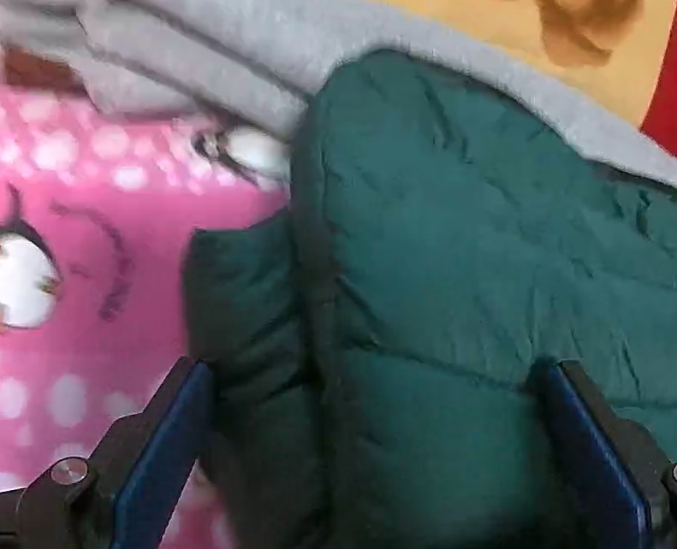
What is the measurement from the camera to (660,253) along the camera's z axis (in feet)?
0.59

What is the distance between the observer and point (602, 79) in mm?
333

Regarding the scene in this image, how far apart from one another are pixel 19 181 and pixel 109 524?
0.516 ft

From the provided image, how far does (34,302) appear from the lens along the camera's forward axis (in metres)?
0.15

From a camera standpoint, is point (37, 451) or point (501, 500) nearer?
point (501, 500)

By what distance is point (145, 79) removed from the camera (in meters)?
0.20

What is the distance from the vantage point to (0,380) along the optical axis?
13.3 cm

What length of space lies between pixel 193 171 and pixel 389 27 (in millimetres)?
138

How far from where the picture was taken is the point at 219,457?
0.411 ft

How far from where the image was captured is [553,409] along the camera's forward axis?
11.1 cm

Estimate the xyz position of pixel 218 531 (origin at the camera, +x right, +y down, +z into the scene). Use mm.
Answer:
(-32, 67, 124)

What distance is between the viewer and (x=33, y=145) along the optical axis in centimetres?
18.9

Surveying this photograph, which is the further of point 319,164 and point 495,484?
point 319,164

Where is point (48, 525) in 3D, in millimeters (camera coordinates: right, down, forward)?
(-43, 37, 63)

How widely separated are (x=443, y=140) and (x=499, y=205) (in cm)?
3.0

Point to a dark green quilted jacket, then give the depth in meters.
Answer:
(556, 279), 0.151 meters

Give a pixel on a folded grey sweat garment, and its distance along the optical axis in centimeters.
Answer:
[177, 14], 19.1 centimeters

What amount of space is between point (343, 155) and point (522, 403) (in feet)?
0.28

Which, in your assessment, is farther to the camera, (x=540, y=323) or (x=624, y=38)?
(x=624, y=38)
